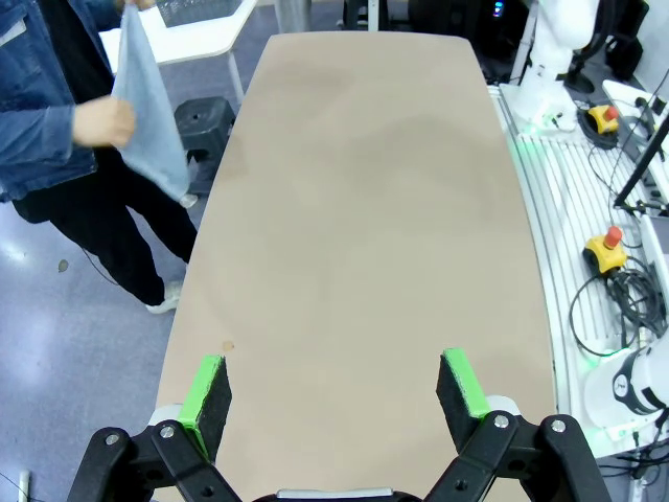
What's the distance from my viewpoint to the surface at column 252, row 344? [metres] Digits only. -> 0.549
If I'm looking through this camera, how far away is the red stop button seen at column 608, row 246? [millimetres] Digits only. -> 669
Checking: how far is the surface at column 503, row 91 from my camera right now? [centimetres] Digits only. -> 101.1
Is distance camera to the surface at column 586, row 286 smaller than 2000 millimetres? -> Yes.
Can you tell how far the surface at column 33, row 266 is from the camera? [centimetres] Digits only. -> 170.4
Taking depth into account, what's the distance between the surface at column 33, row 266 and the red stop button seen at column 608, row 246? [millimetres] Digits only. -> 2539
